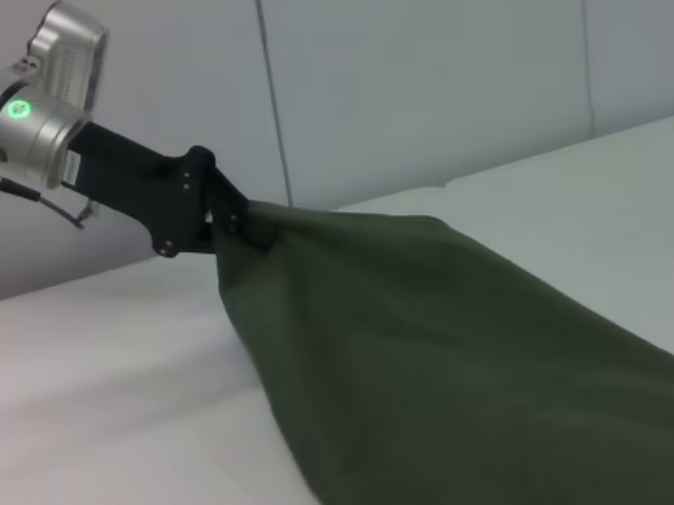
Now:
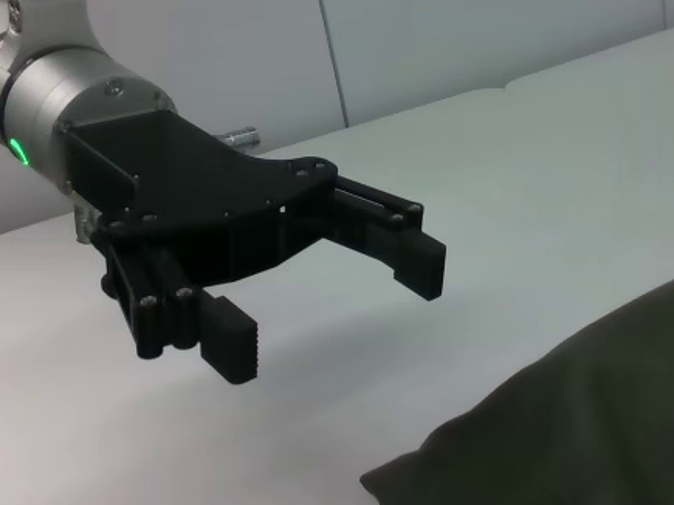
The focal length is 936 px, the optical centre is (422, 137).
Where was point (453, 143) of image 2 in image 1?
hidden
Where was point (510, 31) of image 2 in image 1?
[450, 133]
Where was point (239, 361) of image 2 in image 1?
moved
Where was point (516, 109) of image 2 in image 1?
[455, 205]
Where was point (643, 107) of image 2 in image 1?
[573, 206]
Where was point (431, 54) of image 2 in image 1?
[376, 152]
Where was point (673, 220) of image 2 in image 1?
[600, 306]
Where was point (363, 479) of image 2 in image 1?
out of view
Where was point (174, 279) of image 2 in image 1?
moved
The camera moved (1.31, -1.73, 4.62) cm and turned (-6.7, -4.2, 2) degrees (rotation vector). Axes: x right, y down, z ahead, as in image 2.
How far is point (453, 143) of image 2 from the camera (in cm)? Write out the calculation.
In image 1: hidden, so can't triangulate
Depth by eye ≈ 82.3 cm
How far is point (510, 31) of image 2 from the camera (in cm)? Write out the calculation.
In image 1: (450, 133)
Lens distortion: small
Without the rotation = (450, 133) rotated by (6.7, 4.2, -2) degrees = (517, 20)
Disparity in y = 20 − 31 = -11 px
Pixels from centre = 20 − 137 = -117 px
Depth = (focal length × move down − pixels from centre × move ahead) / disparity = (936 × (-1.73) − (-117) × 4.62) / (-11) = (-1619.28 − (-540.54)) / (-11) = -1078.74 / (-11) = 98.1 cm
